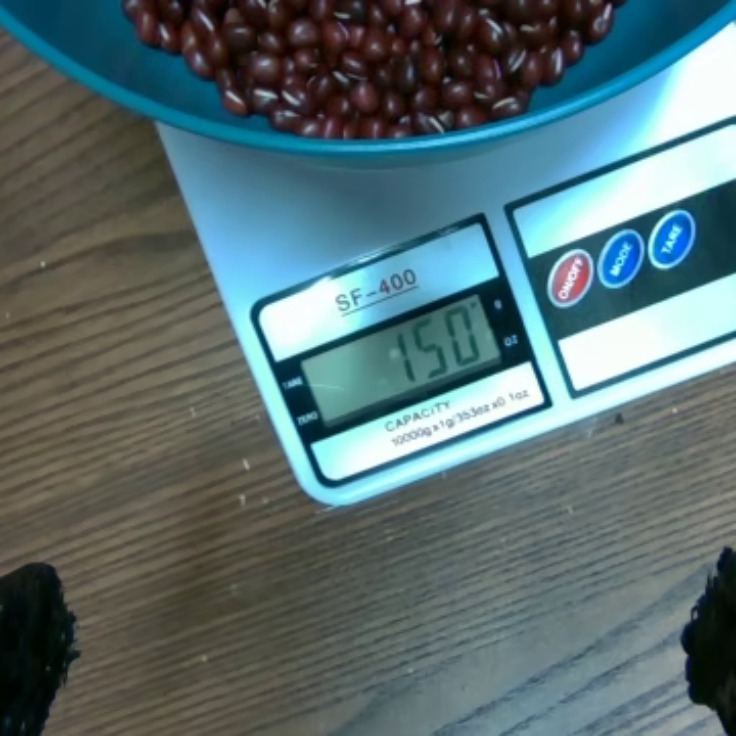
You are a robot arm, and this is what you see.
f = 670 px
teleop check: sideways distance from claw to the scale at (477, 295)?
right by 2.3 cm
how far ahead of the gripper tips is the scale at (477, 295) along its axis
9.9 cm
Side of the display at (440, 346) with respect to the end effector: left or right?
right
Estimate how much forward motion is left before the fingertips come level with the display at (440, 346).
9.5 cm
